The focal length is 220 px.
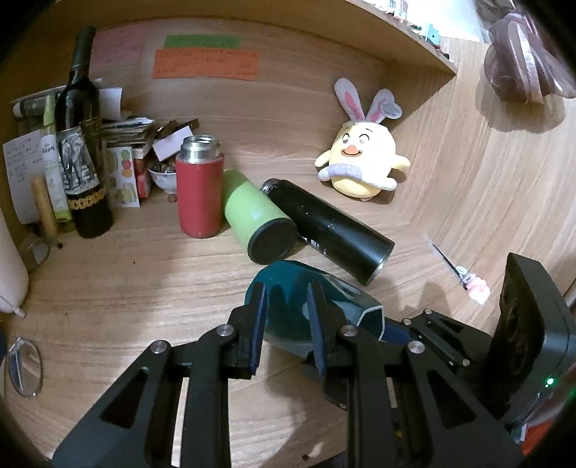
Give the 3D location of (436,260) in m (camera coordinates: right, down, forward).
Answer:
(0.280, 0.051, 0.347)

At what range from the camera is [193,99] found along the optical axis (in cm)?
34.1

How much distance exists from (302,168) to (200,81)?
0.314m

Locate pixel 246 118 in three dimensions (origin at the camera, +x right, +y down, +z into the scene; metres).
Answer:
(-0.086, -0.237, 0.409)

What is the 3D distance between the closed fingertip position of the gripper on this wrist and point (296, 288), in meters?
0.013

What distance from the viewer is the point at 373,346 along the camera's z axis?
0.068 m

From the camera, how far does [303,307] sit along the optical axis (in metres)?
0.128

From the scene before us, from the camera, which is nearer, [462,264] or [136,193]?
[136,193]

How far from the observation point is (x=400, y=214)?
471 millimetres

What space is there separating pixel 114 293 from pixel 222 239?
0.160m

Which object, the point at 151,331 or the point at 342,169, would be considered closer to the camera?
the point at 151,331

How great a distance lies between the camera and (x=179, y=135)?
0.314 meters

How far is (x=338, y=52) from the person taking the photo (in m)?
0.366

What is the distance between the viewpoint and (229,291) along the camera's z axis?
0.225 metres

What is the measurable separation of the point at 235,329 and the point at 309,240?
21.7cm

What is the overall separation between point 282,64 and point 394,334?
48.3 cm

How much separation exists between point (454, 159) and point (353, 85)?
0.906 feet

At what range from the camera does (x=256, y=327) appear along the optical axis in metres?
0.083

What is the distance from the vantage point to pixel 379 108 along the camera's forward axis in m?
0.428

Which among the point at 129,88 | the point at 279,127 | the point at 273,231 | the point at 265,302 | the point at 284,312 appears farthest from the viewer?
the point at 279,127

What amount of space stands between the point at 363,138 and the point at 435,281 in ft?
1.009

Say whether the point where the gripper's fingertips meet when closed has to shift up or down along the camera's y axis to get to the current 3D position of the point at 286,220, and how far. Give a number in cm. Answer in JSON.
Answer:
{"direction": "up", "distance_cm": 4.9}

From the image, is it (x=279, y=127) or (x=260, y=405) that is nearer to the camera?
(x=260, y=405)

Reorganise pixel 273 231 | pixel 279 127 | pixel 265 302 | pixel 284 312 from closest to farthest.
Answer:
1. pixel 265 302
2. pixel 284 312
3. pixel 273 231
4. pixel 279 127

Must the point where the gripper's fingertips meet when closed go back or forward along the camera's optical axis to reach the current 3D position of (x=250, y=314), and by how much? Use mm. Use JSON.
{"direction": "back", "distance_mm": 39}

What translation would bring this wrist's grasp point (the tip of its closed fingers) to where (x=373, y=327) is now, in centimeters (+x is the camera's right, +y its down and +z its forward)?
(6.0, 3.2, 0.8)

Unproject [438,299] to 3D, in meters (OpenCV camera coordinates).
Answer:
(0.223, 0.098, 0.262)
